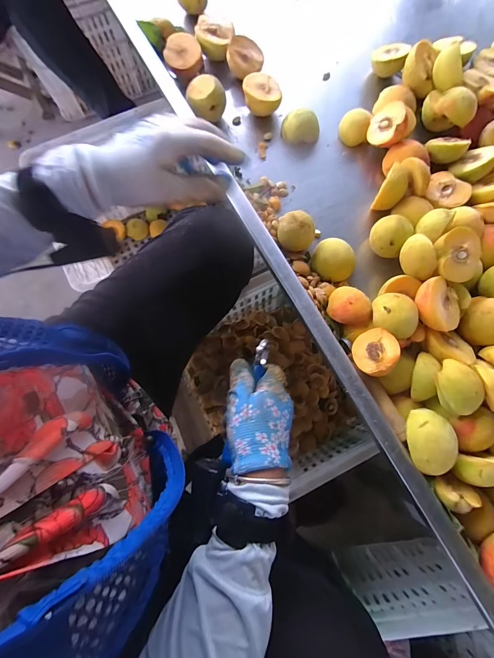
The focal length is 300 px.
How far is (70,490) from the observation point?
22.1 centimetres

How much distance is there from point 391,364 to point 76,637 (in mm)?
319

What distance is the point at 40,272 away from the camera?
54.5cm

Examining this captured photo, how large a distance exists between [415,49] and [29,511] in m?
0.732

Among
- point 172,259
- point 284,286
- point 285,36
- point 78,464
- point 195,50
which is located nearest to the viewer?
point 78,464

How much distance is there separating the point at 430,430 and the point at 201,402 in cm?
40.9

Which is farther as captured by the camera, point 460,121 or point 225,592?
point 460,121

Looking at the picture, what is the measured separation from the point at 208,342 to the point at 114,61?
915 mm

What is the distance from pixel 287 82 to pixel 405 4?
12.30 inches

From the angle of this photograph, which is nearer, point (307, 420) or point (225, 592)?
point (225, 592)

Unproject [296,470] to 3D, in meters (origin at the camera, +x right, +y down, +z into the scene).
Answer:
(0.095, 0.262, 0.547)

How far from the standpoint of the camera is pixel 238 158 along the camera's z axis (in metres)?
0.330

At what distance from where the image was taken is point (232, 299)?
0.473 meters

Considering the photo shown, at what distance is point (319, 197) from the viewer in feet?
1.516

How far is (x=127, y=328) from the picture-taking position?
426mm

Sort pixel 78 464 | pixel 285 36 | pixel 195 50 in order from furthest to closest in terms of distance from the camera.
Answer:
pixel 285 36 → pixel 195 50 → pixel 78 464

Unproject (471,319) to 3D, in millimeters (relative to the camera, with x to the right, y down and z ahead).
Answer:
(290, -12, 367)

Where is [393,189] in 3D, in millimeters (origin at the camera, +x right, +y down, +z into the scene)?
(213, -201, 419)

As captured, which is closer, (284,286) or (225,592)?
(225,592)

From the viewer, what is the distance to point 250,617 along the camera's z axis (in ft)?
0.763

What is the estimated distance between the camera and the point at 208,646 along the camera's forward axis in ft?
0.743

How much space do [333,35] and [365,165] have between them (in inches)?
22.40

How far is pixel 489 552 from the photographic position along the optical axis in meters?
0.299
